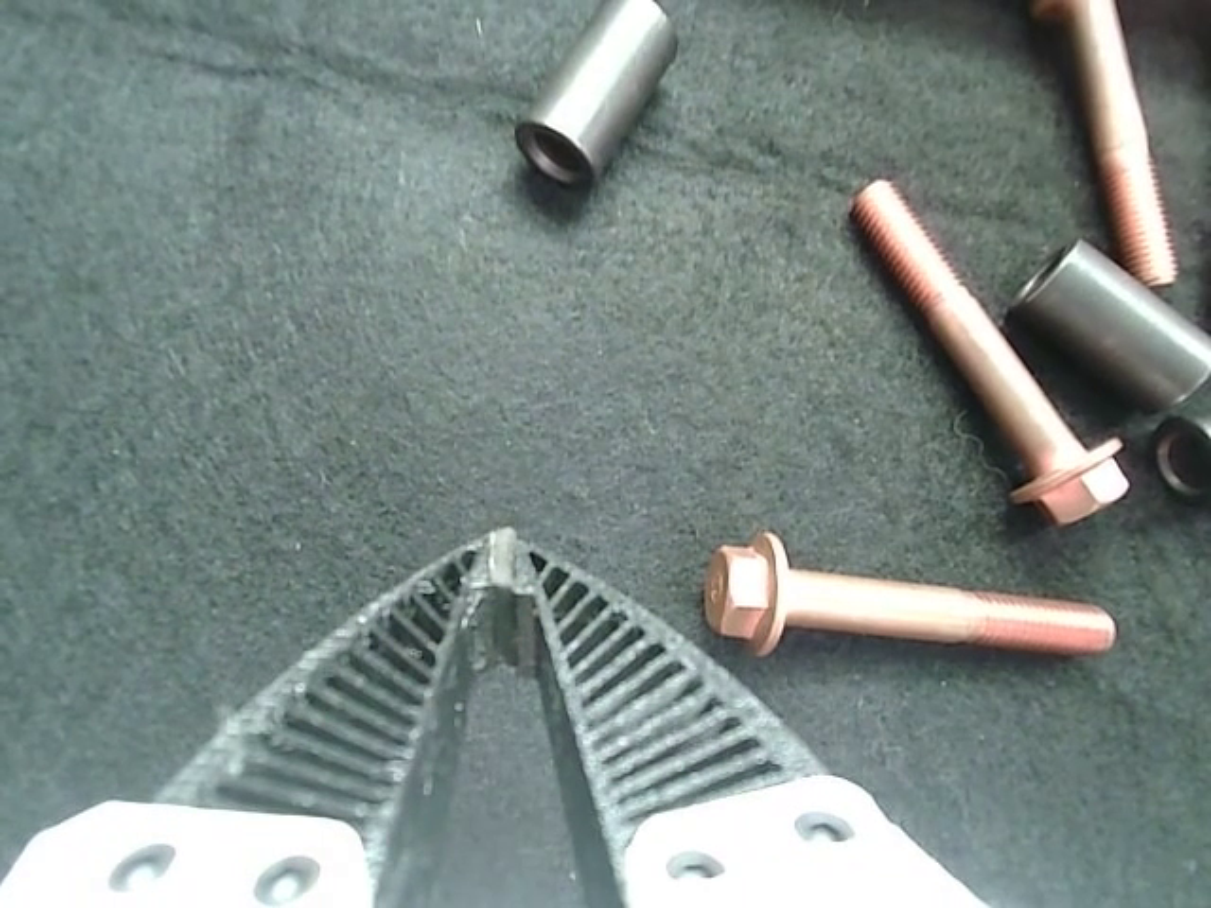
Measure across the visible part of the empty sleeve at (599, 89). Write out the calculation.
Real size: about 1.7 cm
Edge pixels: (562, 64), (638, 116)
Size in the image = sqrt((638 - 562)^2 + (116 - 64)^2) = 92 px
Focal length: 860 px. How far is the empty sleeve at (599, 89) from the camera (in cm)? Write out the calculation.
Distance from the camera = focal length * real size / size in the image = 860 * 1.7 / 92 = 15.9 cm
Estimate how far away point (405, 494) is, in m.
0.15
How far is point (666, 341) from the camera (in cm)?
16.2
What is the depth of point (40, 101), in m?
0.16
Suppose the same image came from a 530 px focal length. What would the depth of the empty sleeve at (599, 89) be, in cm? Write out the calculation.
Distance from the camera = focal length * real size / size in the image = 530 * 1.7 / 92 = 9.8 cm
